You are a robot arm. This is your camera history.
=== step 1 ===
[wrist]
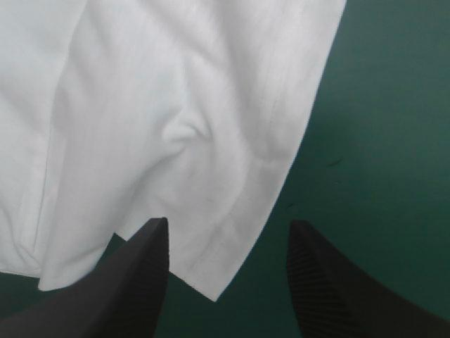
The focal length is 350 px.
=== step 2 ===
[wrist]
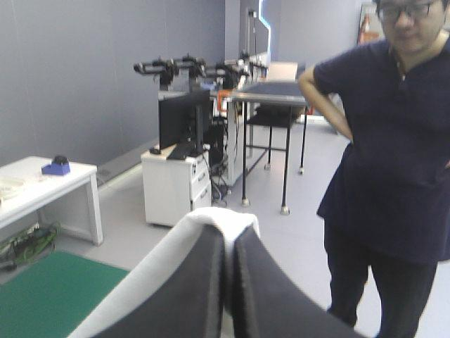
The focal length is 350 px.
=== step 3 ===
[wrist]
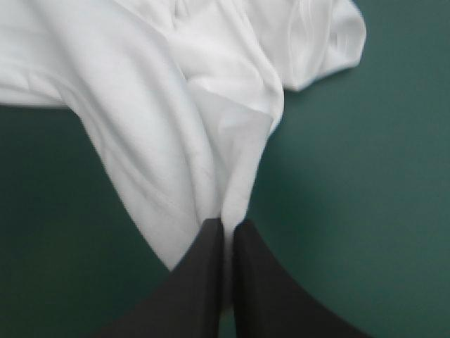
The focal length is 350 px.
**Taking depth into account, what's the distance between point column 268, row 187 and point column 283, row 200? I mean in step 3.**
1.4 centimetres

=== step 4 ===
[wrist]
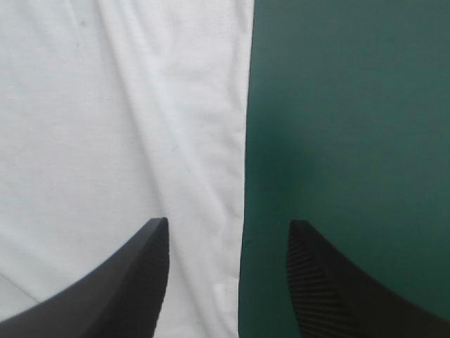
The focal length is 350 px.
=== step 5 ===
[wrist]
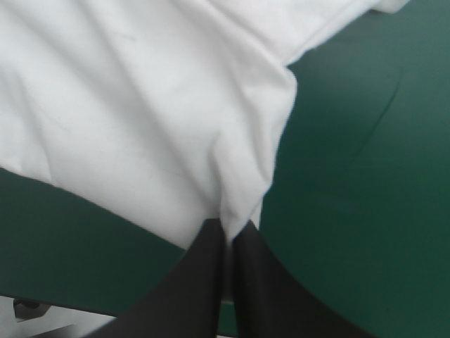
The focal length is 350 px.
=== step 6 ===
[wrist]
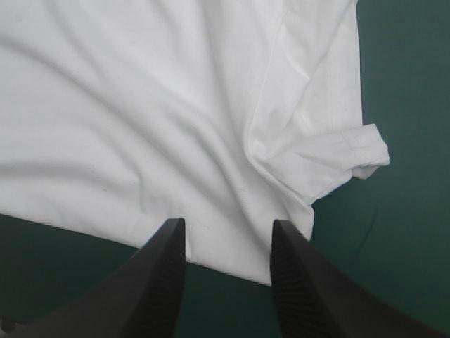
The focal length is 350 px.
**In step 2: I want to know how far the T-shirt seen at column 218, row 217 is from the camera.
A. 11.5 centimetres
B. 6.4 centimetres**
A

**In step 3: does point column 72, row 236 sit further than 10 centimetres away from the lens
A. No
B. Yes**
B

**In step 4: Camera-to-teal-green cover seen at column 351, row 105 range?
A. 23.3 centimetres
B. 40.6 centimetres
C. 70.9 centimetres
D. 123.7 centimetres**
A

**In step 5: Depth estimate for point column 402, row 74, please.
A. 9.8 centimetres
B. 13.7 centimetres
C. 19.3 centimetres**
B

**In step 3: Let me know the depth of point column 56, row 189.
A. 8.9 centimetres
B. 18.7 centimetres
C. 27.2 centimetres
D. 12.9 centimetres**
C

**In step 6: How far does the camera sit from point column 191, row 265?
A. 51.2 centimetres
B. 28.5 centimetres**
B

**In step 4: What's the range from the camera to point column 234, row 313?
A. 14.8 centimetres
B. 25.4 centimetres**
B

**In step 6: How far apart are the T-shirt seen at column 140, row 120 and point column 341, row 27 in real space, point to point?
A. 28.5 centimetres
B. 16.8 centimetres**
B

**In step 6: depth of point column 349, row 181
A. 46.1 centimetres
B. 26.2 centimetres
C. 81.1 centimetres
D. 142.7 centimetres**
B

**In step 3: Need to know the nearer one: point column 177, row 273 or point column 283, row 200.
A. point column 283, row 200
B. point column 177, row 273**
B

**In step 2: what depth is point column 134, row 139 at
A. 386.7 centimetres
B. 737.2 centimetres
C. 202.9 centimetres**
A

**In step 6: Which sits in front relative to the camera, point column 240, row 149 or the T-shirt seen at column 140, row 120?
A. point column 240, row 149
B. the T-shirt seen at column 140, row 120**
A

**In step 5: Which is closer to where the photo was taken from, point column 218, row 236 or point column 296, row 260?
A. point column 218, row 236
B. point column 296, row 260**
A

